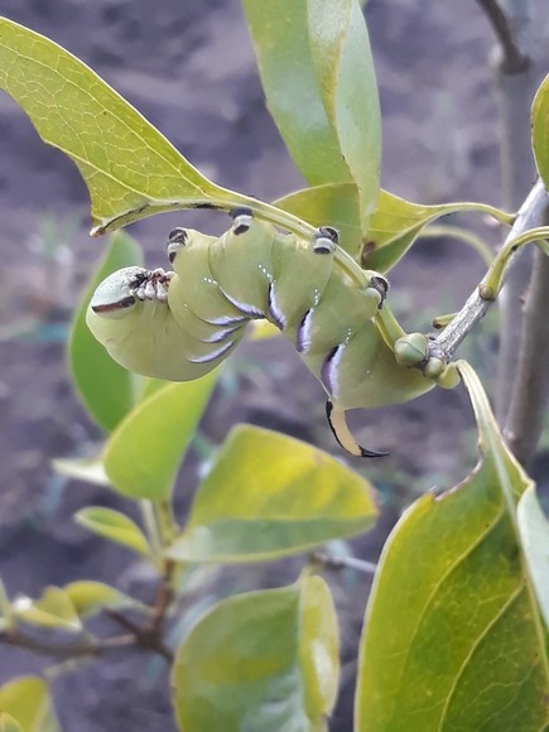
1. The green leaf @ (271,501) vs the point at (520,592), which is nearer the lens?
the point at (520,592)
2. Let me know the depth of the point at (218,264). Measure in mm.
approx. 216 mm
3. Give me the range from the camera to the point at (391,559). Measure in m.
approx. 0.21 m
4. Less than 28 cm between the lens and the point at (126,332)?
yep
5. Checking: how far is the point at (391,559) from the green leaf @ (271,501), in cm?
approx. 8 cm
